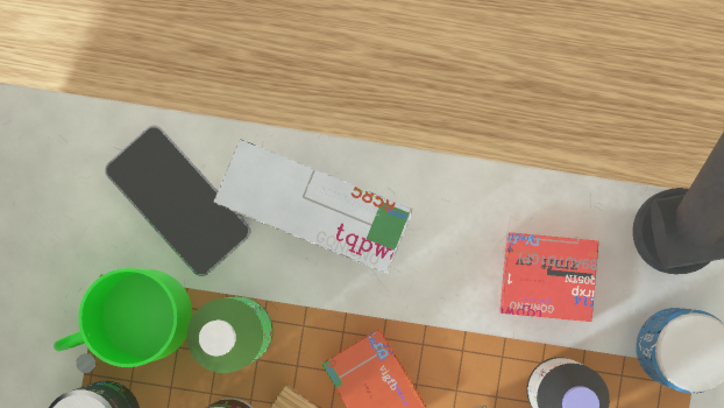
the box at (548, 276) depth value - 1.36m.
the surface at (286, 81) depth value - 2.03m.
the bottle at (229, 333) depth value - 1.22m.
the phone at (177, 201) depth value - 1.39m.
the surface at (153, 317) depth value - 1.39m.
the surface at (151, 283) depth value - 1.39m.
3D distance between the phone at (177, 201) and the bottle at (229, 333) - 0.22m.
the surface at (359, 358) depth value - 1.36m.
